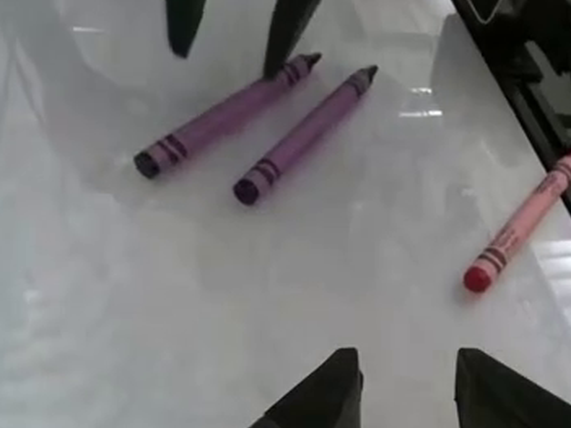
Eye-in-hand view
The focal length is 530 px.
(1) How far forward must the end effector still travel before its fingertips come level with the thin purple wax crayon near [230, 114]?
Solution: 10.0 cm ahead.
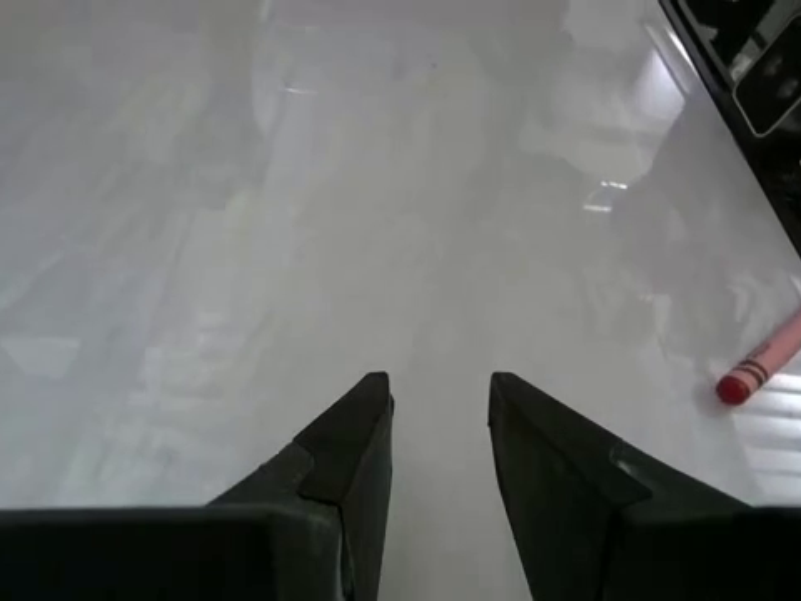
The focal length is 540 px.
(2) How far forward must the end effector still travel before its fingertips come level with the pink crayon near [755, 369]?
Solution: 5.3 cm ahead.
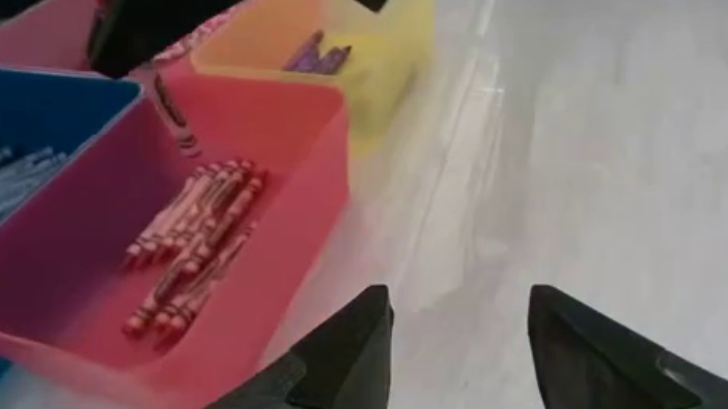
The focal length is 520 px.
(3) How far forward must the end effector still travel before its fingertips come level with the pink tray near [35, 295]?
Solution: 13.5 cm ahead.
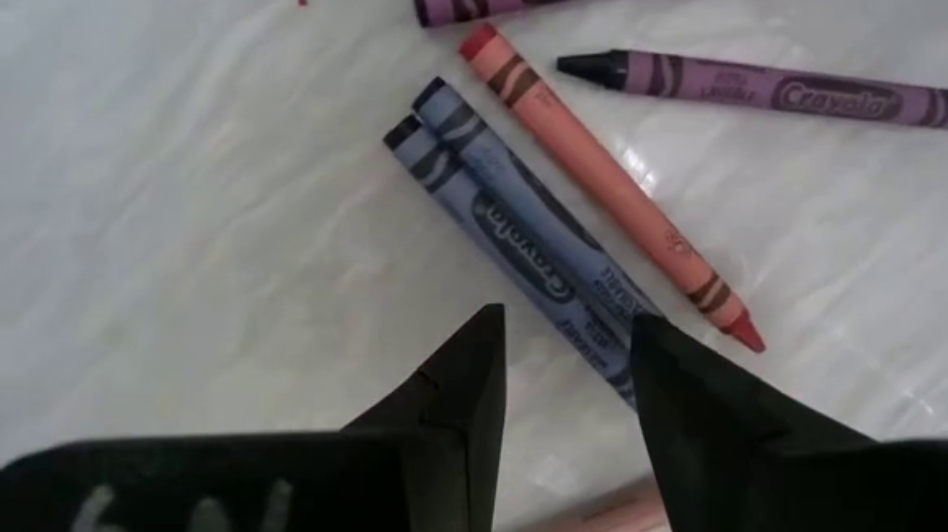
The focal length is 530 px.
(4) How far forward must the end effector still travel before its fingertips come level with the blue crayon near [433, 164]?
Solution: 1.6 cm ahead.
